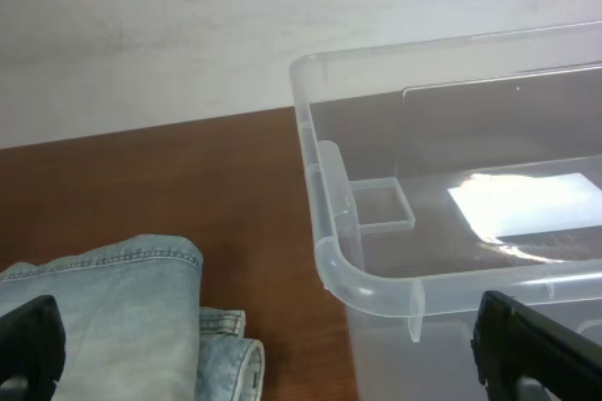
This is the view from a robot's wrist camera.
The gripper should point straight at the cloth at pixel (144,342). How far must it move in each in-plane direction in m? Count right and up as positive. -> (-0.075, -0.131)
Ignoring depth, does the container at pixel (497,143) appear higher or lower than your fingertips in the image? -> higher
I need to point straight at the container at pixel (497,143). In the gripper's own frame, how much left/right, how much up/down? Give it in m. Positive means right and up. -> (+0.209, -0.082)
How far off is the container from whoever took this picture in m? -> 0.394
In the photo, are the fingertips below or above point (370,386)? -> above
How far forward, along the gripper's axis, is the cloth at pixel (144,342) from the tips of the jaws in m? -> 0.107
